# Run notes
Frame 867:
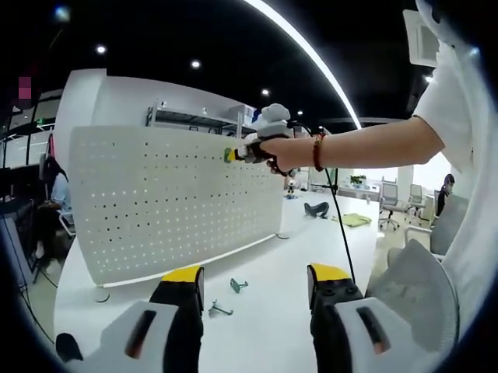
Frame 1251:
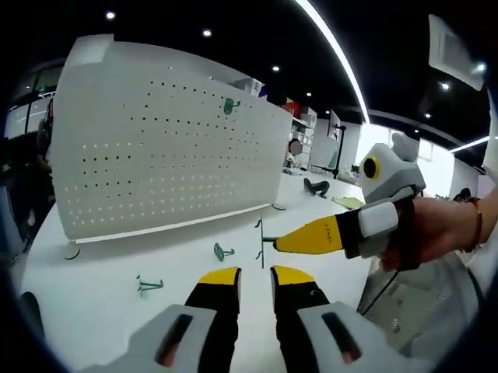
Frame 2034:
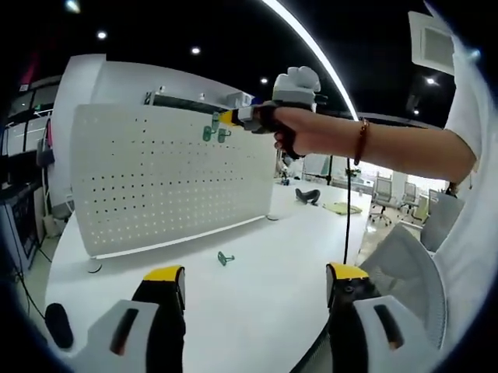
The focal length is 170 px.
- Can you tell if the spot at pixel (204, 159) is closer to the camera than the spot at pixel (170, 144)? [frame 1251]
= no
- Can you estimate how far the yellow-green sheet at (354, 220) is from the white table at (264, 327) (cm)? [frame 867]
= 86
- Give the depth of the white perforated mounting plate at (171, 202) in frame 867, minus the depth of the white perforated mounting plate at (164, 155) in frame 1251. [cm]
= 5
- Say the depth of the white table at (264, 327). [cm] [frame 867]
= 23
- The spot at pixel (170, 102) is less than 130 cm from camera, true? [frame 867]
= no
